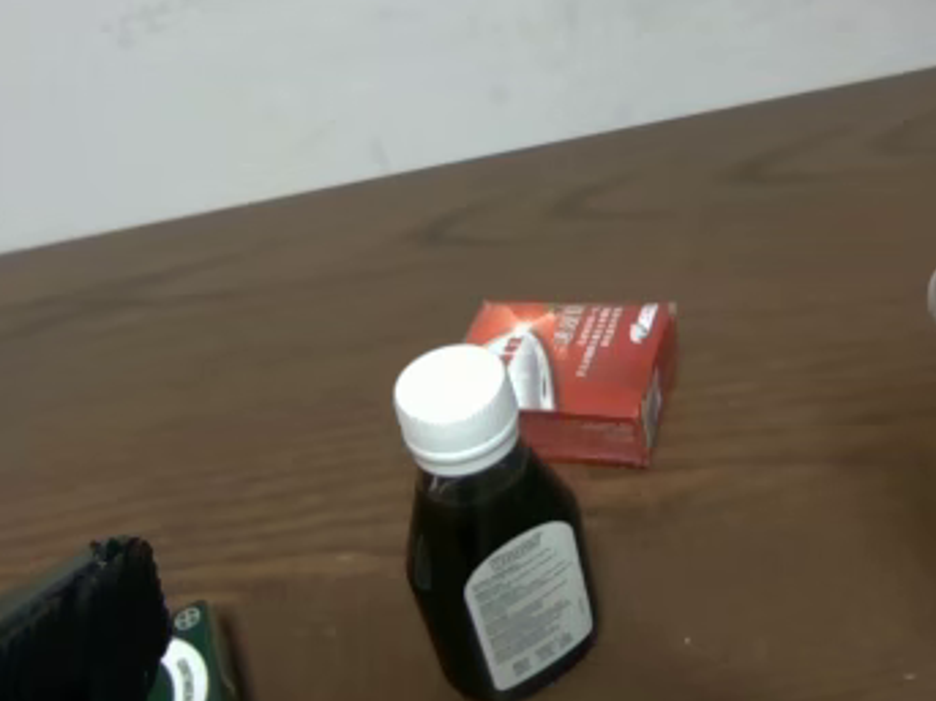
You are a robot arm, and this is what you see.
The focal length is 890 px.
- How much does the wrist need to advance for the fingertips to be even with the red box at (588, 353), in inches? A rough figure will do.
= 9
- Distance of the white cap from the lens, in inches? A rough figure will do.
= 9
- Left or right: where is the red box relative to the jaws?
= right
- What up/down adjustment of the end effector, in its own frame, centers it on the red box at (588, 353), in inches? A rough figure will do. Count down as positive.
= 4
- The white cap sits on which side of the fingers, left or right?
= left
